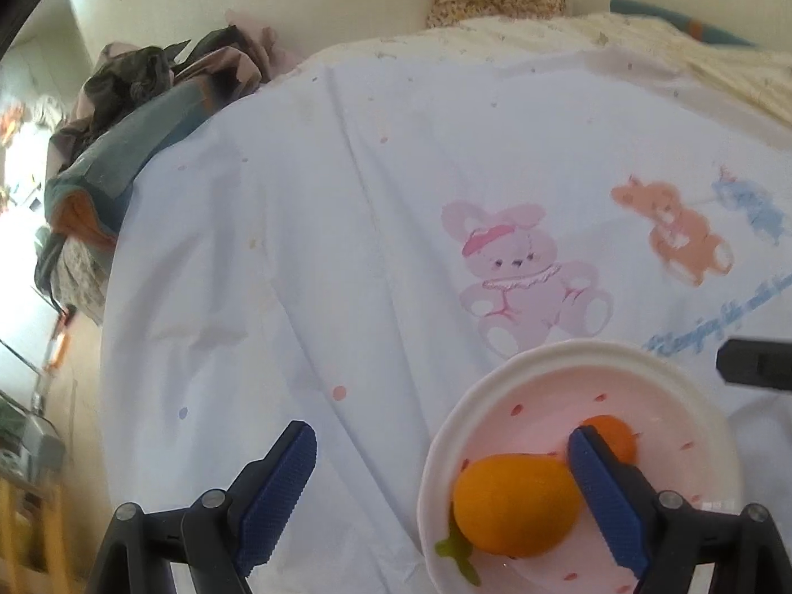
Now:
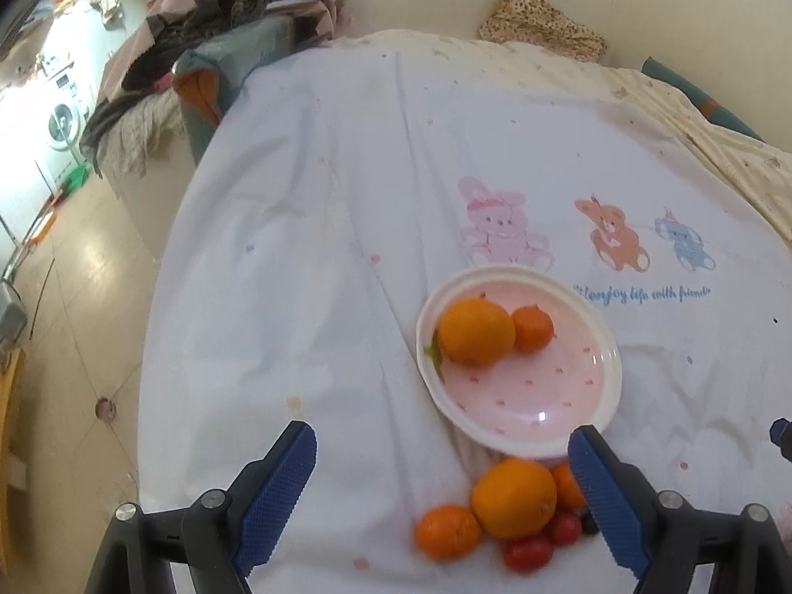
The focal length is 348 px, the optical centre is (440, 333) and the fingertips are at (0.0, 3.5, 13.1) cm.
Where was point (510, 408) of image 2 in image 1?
[586, 578]
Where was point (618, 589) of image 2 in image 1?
out of view
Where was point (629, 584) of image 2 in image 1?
out of view
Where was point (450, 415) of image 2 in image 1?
out of view
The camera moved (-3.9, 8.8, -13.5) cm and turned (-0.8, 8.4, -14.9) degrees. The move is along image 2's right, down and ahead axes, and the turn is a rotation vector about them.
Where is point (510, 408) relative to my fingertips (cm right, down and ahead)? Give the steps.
Match in image 1: (586, 578)
Lens distortion: too large to triangulate
Depth by eye ≈ 29.6 cm
Right of the camera ≈ 6.1 cm
Down from the camera ≈ 6.6 cm
Offset = (right, down, depth) − fingertips = (6.1, 6.6, 29.6) − (0.0, 3.5, 13.1) = (6.1, 3.1, 16.5) cm
Between the fingers? no
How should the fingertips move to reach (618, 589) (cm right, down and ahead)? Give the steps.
Match in image 1: out of view, so can't triangulate
Depth by eye ≈ 19.7 cm
Right of the camera ≈ 14.4 cm
Down from the camera ≈ 20.8 cm
Offset = (right, down, depth) − fingertips = (14.4, 20.8, 19.7) − (0.0, 3.5, 13.1) = (14.4, 17.3, 6.6) cm
Between the fingers? no
